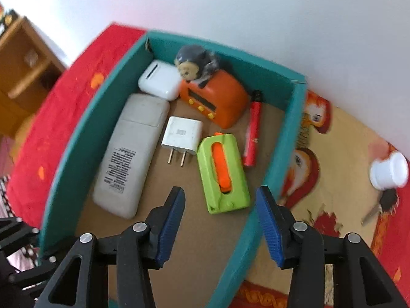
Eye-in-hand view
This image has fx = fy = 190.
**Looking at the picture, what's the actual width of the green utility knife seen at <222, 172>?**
Maybe 3.9 centimeters.

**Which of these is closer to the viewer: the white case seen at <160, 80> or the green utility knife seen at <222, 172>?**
The green utility knife, by the look of it.

